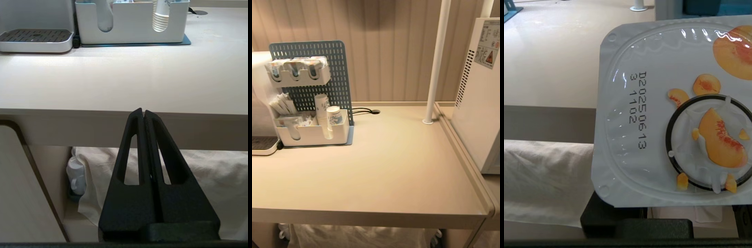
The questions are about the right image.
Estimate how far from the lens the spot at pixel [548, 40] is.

Around 0.596 metres

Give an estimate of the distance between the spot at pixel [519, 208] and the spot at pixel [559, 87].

Around 0.574 metres

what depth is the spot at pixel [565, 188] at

Around 0.768 metres

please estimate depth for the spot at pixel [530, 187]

Around 0.804 metres

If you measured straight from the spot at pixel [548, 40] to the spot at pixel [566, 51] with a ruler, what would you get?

Around 0.085 metres

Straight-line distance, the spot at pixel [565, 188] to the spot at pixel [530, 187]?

Around 0.122 metres

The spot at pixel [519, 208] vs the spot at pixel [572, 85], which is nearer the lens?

The spot at pixel [572, 85]

